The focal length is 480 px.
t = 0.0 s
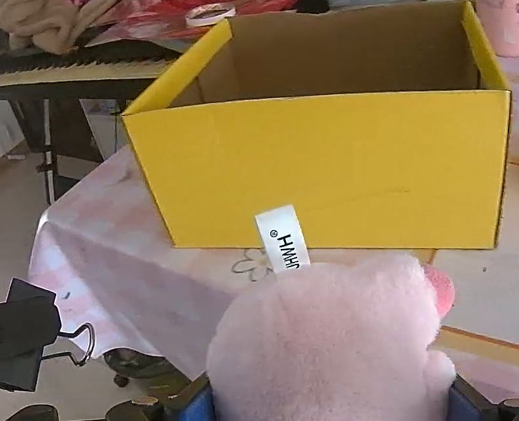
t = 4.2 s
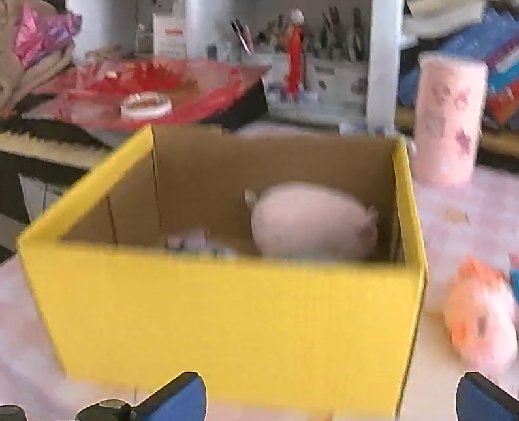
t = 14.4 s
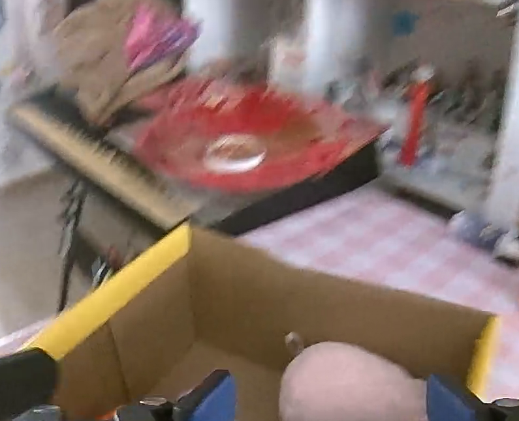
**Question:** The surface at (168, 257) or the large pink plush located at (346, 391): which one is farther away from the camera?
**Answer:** the surface at (168, 257)

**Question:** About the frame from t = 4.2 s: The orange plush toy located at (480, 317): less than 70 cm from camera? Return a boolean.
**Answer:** true

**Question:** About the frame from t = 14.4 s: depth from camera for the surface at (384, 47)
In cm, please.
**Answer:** 92.2 cm

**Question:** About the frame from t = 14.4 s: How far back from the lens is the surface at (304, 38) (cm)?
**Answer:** 81.8 cm

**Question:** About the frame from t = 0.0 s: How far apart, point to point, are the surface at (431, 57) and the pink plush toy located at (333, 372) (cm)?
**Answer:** 39.8 cm

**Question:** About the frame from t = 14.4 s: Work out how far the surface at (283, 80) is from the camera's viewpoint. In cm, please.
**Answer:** 91.8 cm

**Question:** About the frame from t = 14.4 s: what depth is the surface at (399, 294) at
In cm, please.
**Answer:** 30.0 cm

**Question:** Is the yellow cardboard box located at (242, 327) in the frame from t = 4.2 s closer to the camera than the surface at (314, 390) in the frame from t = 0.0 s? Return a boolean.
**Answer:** false

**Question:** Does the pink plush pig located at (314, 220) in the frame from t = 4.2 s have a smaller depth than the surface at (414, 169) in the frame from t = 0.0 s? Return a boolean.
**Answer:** false

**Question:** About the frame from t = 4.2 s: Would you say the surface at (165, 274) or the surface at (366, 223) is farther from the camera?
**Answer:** the surface at (366, 223)

